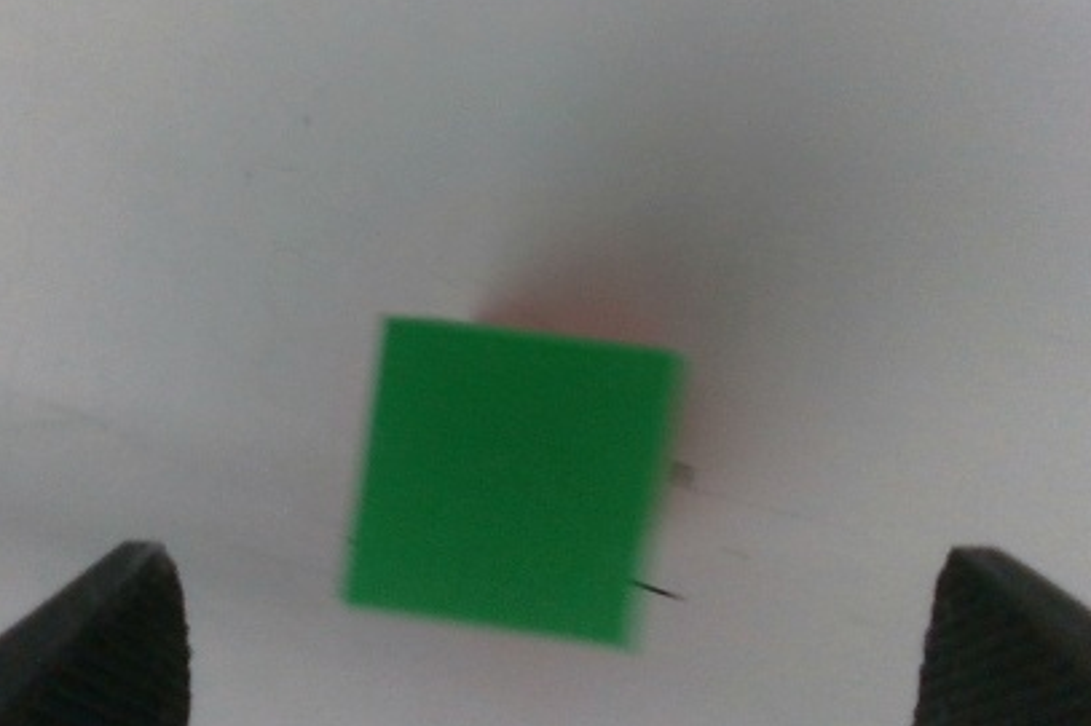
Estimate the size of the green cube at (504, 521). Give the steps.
True size ≈ 5.1 cm
Edges: (488, 625), (534, 334)
Size in pixels = √((534 - 488)² + (625 - 334)²) = 295 px
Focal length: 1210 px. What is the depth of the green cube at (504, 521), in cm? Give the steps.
Depth = focal length × true size / size in pixels = 1210 × 5.1 / 295 = 20.9 cm
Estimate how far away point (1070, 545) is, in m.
0.293
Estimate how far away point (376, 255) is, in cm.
31.1
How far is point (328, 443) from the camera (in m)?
0.313
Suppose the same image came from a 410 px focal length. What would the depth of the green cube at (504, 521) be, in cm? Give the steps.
Depth = focal length × true size / size in pixels = 410 × 5.1 / 295 = 7.1 cm
